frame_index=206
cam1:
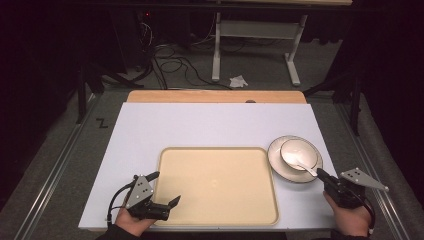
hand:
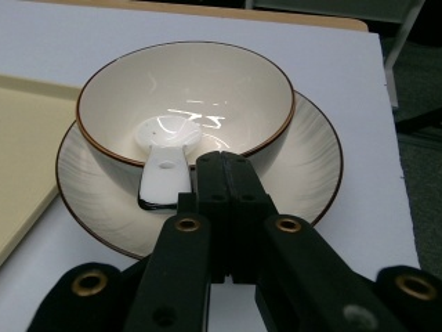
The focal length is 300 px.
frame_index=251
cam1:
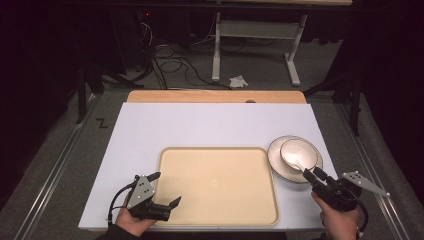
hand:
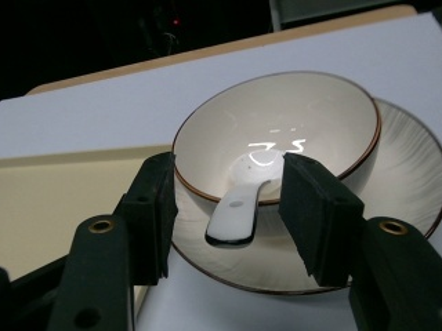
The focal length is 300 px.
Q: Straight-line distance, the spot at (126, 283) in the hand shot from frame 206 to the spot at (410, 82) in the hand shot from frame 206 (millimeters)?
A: 1731 mm.
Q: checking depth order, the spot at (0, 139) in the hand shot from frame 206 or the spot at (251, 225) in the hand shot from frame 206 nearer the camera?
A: The spot at (251, 225) in the hand shot from frame 206.
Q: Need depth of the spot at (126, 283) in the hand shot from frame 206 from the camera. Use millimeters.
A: 62 mm.
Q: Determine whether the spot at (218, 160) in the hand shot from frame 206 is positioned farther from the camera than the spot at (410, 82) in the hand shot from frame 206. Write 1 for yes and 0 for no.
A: 0
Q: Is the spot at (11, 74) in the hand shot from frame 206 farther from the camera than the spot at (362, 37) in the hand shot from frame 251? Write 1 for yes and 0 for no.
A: 0
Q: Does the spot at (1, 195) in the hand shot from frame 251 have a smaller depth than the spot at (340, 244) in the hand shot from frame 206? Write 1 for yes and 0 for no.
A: 0
